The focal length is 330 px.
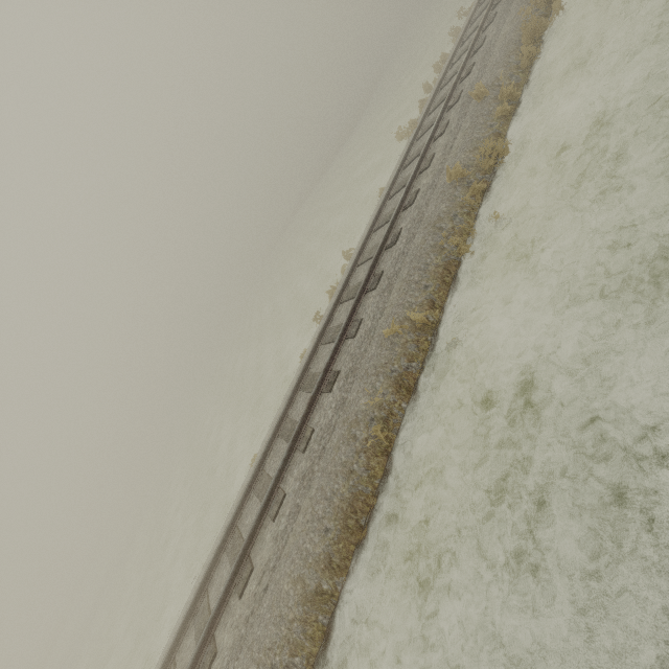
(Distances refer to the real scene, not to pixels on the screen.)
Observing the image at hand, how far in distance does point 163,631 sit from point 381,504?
13226mm

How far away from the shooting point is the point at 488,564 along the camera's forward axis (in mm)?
4199

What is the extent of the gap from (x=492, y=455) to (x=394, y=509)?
192 centimetres

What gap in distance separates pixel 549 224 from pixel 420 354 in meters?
3.42

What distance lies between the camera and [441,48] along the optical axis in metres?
22.7

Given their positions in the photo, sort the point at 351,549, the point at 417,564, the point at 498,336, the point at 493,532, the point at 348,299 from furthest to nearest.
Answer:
the point at 348,299
the point at 498,336
the point at 351,549
the point at 417,564
the point at 493,532

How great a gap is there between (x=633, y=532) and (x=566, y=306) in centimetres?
307

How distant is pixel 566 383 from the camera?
453cm

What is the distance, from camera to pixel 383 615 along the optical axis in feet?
16.7

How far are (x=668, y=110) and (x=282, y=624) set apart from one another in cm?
1014

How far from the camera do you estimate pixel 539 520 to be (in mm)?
3971

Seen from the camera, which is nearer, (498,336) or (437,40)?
(498,336)

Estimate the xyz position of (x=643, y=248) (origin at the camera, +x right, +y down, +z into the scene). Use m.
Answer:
(4.21, -1.18, 4.56)

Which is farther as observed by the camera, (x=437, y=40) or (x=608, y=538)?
(x=437, y=40)

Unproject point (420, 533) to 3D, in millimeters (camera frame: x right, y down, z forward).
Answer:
(1364, 3149, 5289)

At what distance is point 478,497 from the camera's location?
4.77 metres

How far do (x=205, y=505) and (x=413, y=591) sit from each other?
48.9 ft

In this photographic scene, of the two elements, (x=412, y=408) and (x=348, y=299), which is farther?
(x=348, y=299)

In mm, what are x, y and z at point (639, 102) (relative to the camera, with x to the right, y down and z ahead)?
(5313, -4037, 5832)

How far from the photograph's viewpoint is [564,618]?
3350 millimetres

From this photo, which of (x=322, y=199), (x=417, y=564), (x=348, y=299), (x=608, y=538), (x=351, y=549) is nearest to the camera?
(x=608, y=538)

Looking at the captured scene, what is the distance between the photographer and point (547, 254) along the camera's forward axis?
5969mm

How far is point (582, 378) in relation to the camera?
437 cm
